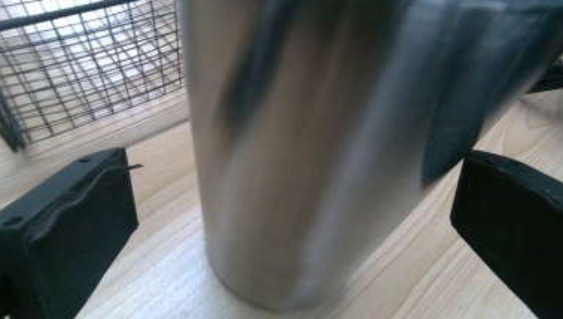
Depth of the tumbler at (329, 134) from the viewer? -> Approximately 6.9 centimetres.
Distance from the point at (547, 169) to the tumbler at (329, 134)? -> Approximately 27.5 centimetres.
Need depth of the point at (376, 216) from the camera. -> Approximately 9.5 centimetres.
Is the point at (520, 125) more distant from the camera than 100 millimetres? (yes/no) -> Yes.
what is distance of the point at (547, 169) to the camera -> Approximately 25.8 centimetres.
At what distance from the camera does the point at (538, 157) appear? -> Approximately 26.6 centimetres.
